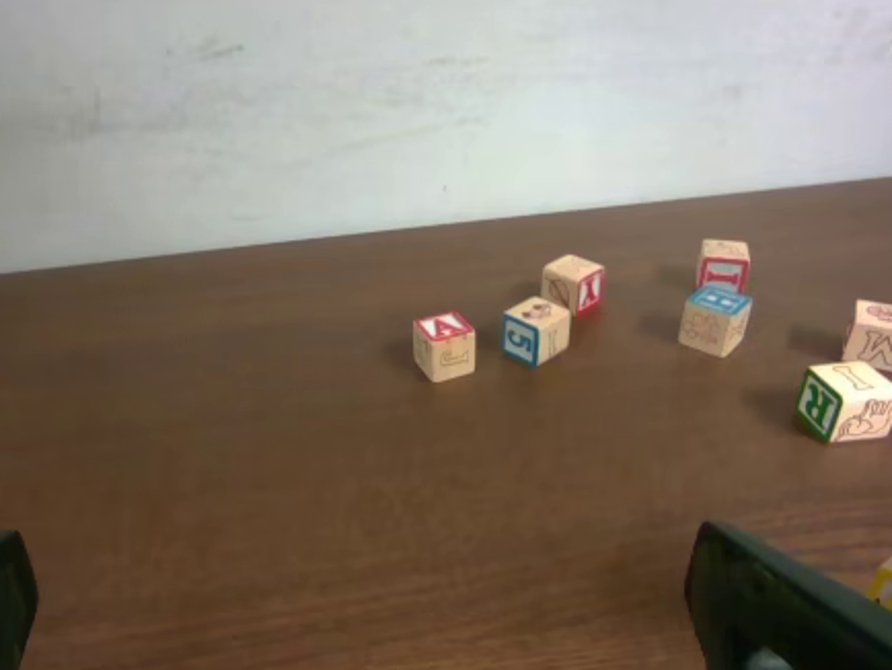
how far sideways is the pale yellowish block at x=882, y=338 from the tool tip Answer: right: 30.3 cm
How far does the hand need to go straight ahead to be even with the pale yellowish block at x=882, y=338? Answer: 27.4 cm
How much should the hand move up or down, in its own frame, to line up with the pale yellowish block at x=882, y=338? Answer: down: 10.3 cm
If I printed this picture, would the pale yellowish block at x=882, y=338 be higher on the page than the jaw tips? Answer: yes
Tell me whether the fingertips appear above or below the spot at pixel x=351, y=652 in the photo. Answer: above
